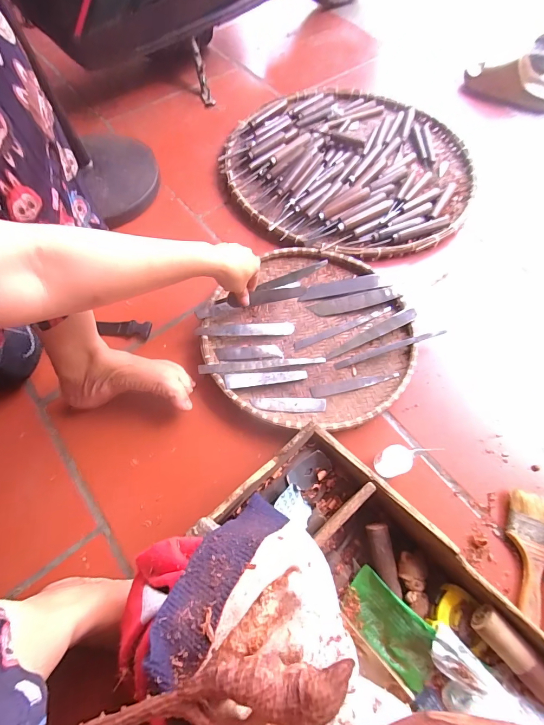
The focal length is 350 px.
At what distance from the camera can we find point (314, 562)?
0.301m

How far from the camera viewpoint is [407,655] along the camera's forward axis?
35.5 cm

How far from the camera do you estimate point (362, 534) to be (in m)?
0.408

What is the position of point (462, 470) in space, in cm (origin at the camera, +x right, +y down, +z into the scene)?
(26.8, 15.2, 48.6)

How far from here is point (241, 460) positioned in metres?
0.494

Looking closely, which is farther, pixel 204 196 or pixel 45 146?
pixel 204 196

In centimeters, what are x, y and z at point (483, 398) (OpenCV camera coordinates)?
(32.2, 5.5, 52.5)

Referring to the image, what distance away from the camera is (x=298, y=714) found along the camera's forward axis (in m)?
0.178

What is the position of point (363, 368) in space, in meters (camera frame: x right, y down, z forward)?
(0.147, 0.009, 0.552)

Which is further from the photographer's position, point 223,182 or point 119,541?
point 223,182

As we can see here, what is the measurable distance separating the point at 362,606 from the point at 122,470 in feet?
1.156

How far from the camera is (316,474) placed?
43.2 centimetres

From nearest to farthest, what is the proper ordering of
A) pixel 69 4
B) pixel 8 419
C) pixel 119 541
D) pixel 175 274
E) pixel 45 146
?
pixel 45 146 < pixel 175 274 < pixel 119 541 < pixel 8 419 < pixel 69 4

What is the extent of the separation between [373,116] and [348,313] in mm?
549

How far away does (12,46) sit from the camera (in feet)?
0.849

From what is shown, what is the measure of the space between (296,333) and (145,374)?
0.817 ft

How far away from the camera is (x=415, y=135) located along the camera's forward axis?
777 millimetres

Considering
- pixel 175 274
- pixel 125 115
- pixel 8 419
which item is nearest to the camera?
pixel 175 274

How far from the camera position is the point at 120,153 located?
0.706 m

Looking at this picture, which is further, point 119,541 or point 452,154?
point 452,154

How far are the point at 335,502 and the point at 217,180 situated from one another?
26.32 inches

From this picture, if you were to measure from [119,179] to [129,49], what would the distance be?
0.279 m

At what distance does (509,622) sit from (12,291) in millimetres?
523
